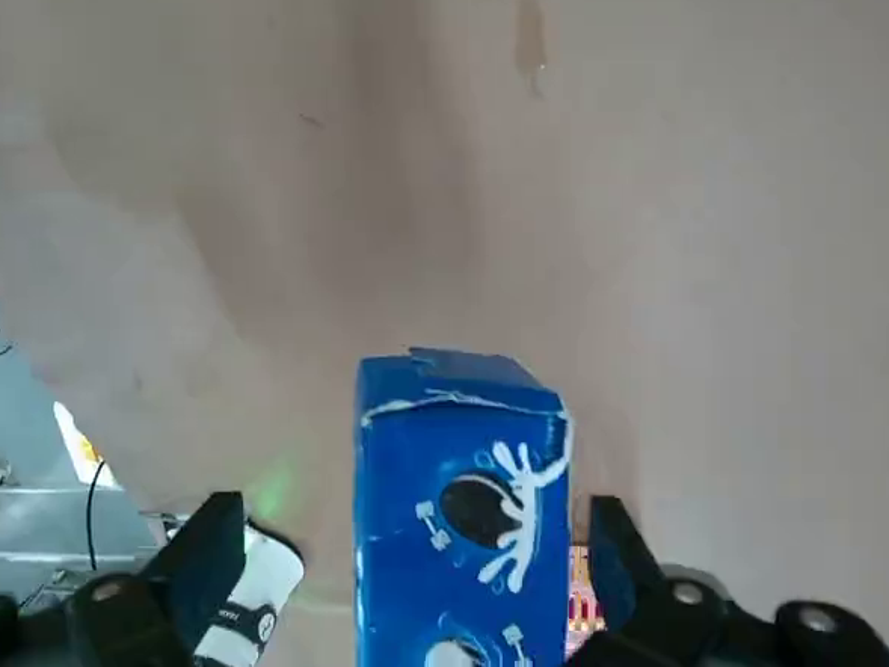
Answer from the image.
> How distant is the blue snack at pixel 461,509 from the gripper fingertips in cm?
1.3 cm.
